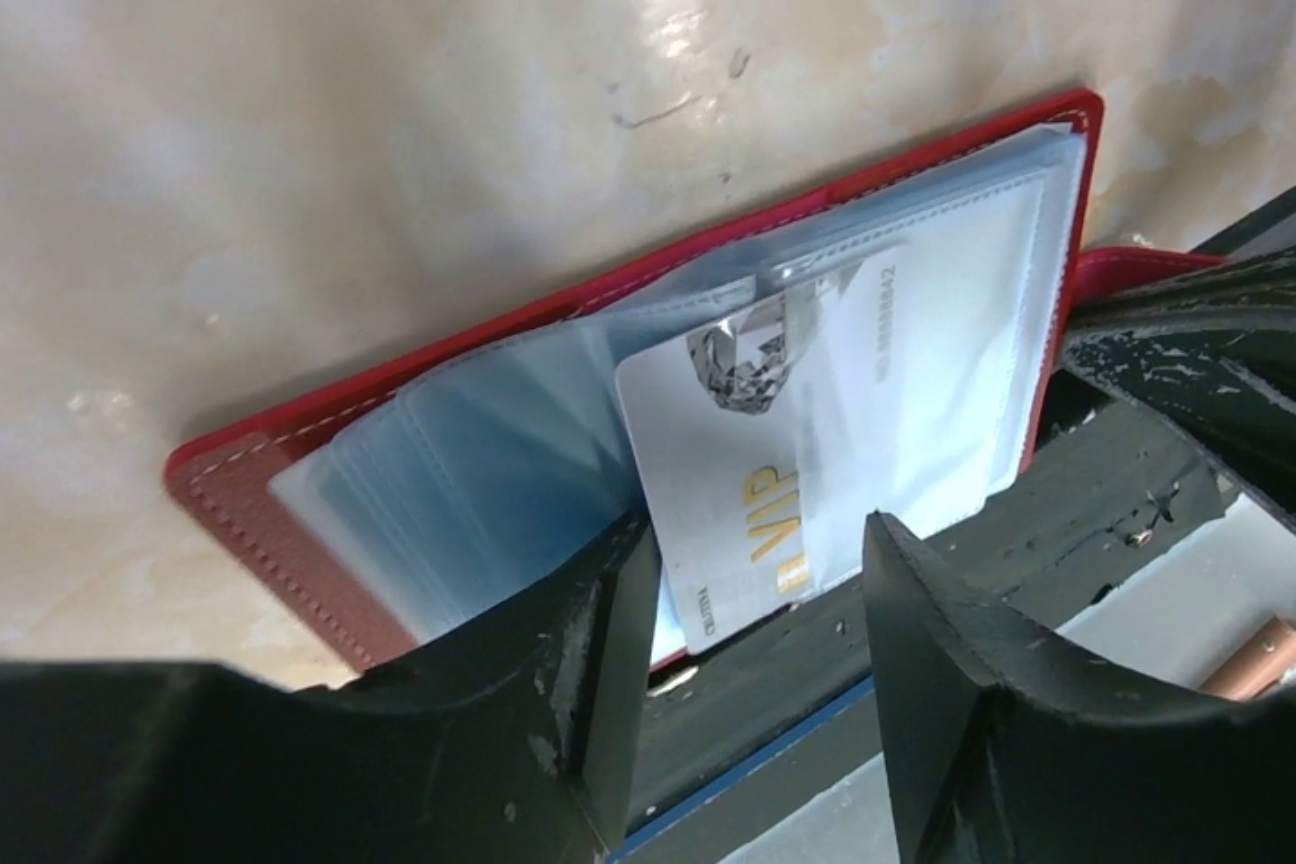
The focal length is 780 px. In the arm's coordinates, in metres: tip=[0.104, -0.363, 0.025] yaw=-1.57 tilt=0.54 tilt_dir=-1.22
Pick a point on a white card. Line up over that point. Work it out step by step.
White card: pixel (771, 450)
Going straight down, the gripper lands at: (745, 520)
Gap right in the image ≈ 0.006 m
Gap up in the image ≈ 0.016 m
Image right, in the arm's axes = (cos(yaw), sin(yaw)) = (cos(-1.57), sin(-1.57)) = (0.001, -1.000)
Image up, in the arm's axes = (-sin(yaw), cos(yaw)) = (1.000, 0.001)
Move = gap right × image right + gap up × image up = 0.006 × (0.001, -1.000) + 0.016 × (1.000, 0.001) = (0.016, -0.006) m
Goal = tip + move = (0.104, -0.363) + (0.016, -0.006) = (0.120, -0.369) m
Length of the move = √(0.016² + (-0.006)²) = 0.017 m
Lined up before moving (within 0.02 m)? 0.017 < 0.02, so yes
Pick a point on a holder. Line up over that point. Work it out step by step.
Holder: pixel (249, 495)
Going straight down, the gripper lands at: (745, 520)
Gap right in the image ≈ -0.074 m
Gap up in the image ≈ 0.034 m
Image right, in the arm's axes = (cos(yaw), sin(yaw)) = (cos(-1.57), sin(-1.57)) = (0.001, -1.000)
Image up, in the arm's axes = (-sin(yaw), cos(yaw)) = (1.000, 0.001)
Move = gap right × image right + gap up × image up = -0.074 × (0.001, -1.000) + 0.034 × (1.000, 0.001) = (0.034, 0.074) m
Goal = tip + move = (0.104, -0.363) + (0.034, 0.074) = (0.138, -0.289) m
Length of the move = √(0.034² + 0.074²) = 0.081 m
Lined up before moving (within 0.02 m)? 0.081 ≥ 0.02, so no
